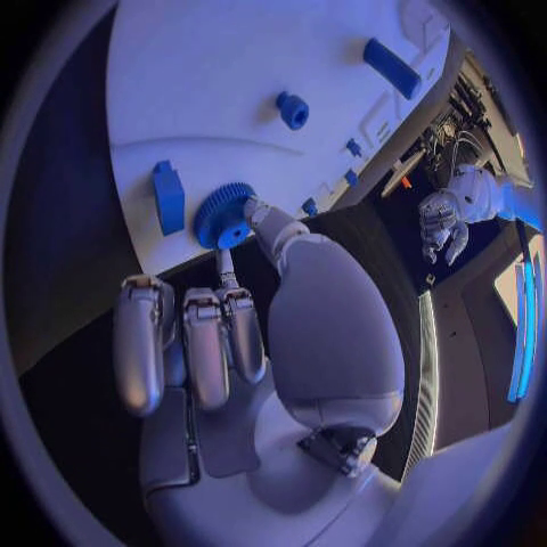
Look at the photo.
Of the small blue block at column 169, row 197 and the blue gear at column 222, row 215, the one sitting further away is the blue gear.
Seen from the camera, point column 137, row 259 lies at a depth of 9 centimeters.
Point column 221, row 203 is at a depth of 10 centimeters.
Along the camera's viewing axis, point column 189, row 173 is 8 centimeters out.
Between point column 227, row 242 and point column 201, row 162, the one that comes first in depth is point column 201, row 162.
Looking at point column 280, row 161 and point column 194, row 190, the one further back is point column 280, row 161.
